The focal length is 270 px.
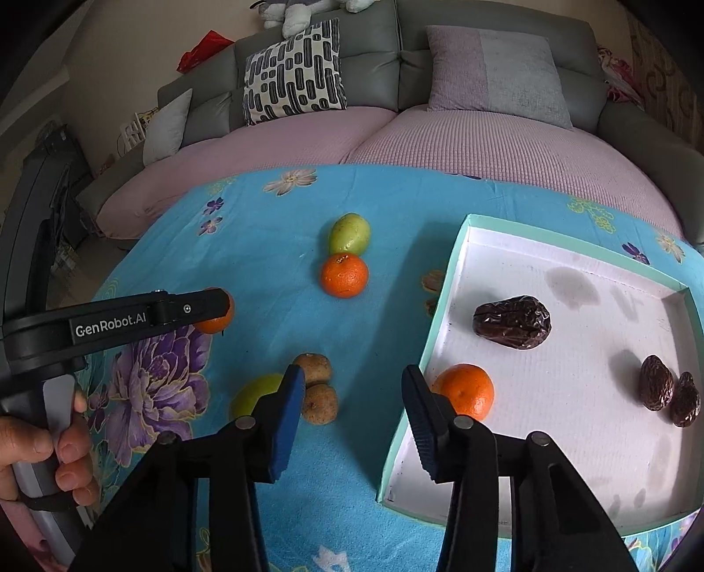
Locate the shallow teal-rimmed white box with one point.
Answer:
(445, 282)

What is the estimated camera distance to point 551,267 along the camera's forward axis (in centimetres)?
19.4

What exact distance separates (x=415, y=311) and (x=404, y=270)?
0.146 ft

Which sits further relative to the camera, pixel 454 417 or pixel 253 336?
pixel 253 336

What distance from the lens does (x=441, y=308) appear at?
166mm

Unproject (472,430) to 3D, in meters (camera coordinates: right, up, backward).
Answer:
(0.038, -0.039, -0.070)

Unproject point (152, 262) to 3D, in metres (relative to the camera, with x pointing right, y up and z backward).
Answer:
(-0.296, 0.060, -0.321)

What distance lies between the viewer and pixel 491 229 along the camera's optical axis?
0.210m

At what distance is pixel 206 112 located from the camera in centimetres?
93.5

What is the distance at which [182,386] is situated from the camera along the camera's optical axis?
0.191 m

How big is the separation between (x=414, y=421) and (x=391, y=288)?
138 mm

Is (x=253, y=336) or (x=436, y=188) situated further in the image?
(x=436, y=188)

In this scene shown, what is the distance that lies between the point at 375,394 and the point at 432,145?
0.413 m

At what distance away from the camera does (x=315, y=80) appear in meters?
0.623

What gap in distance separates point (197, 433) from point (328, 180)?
1.106ft

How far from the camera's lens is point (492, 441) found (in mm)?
64

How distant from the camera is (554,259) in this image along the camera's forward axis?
0.195 meters

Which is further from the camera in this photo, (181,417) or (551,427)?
(181,417)
